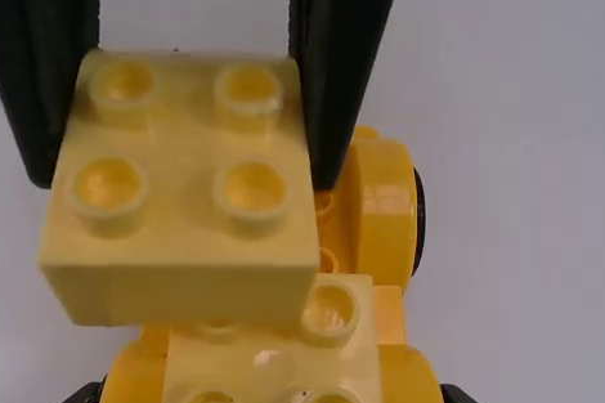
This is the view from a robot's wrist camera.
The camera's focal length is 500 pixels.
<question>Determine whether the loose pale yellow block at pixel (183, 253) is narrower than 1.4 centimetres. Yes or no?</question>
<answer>no</answer>
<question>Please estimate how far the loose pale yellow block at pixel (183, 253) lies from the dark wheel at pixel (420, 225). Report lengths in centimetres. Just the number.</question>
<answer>6.1</answer>
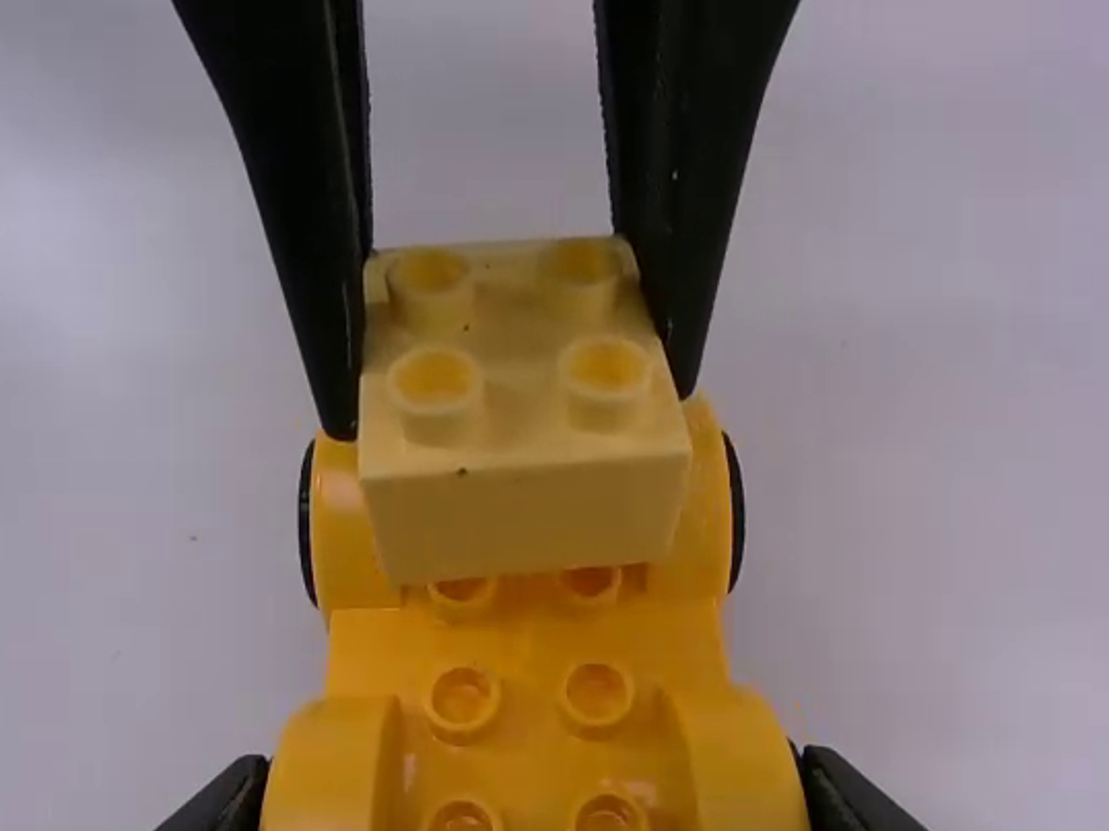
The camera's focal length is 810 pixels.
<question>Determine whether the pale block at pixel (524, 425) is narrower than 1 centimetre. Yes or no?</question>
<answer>no</answer>
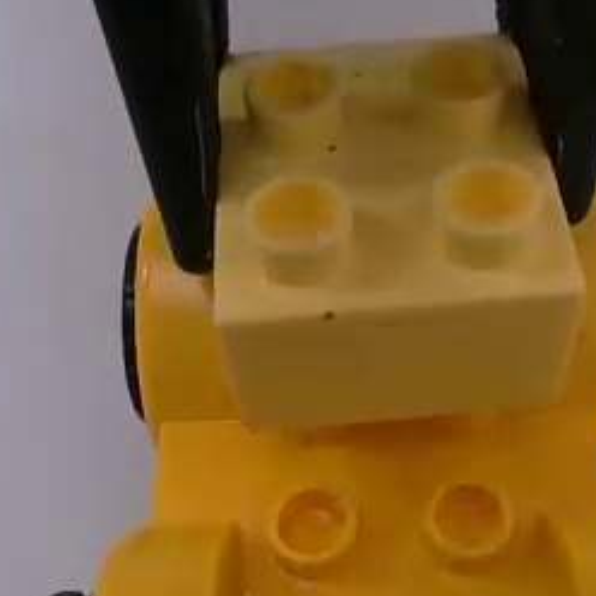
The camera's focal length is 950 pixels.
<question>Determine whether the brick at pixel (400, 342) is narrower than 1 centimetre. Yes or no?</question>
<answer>no</answer>
